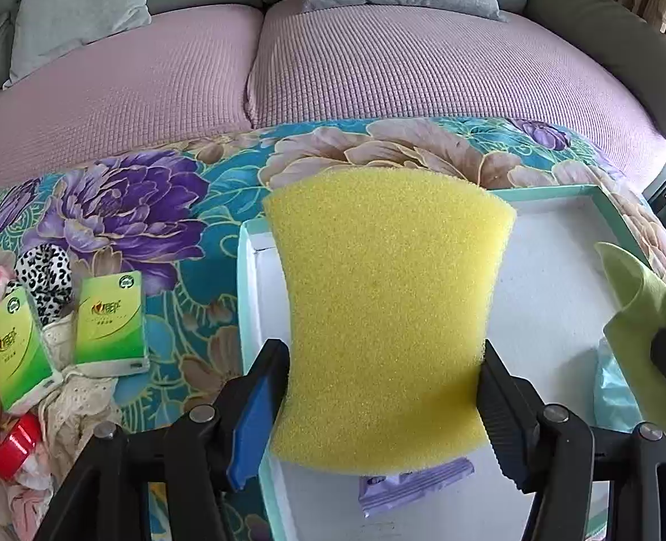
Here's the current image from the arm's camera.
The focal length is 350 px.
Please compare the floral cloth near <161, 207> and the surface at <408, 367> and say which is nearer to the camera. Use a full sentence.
Looking at the floral cloth near <161, 207> and the surface at <408, 367>, the camera sits closer to the surface at <408, 367>.

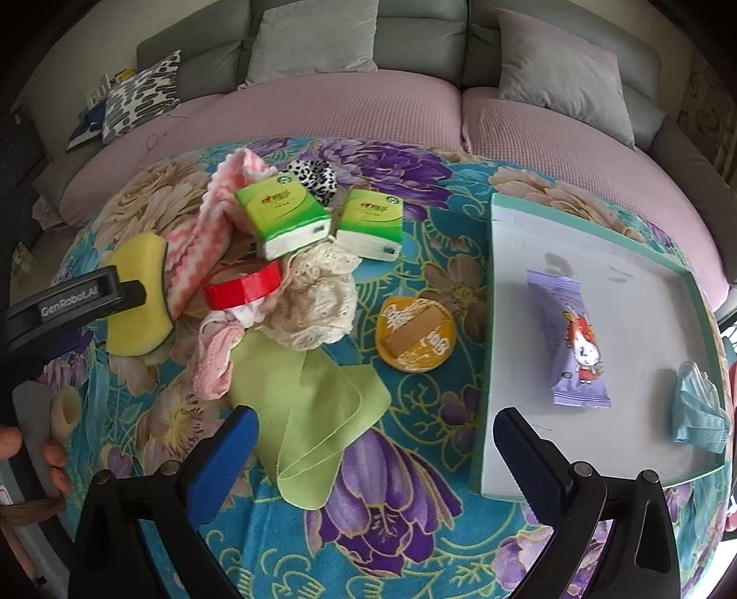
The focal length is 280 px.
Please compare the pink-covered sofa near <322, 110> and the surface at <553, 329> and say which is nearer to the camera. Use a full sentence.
Looking at the pink-covered sofa near <322, 110> and the surface at <553, 329>, the camera sits closer to the surface at <553, 329>.

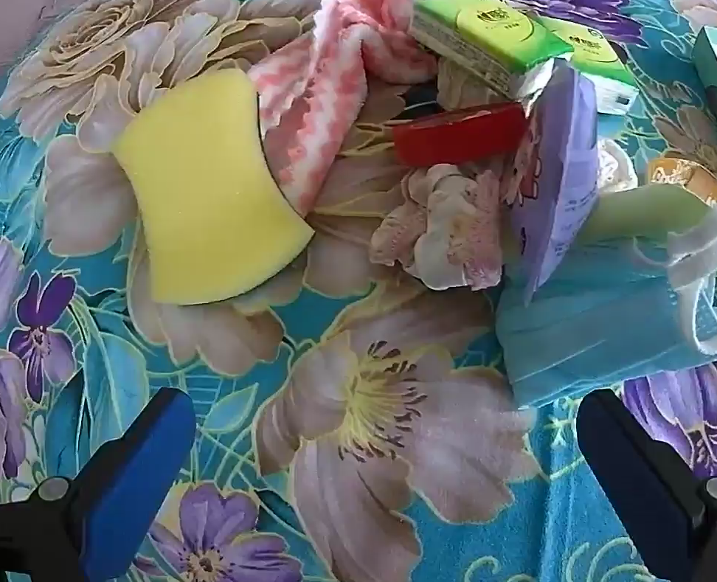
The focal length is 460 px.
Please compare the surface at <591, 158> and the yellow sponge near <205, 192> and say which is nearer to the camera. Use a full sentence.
Looking at the surface at <591, 158> and the yellow sponge near <205, 192>, the camera sits closer to the surface at <591, 158>.

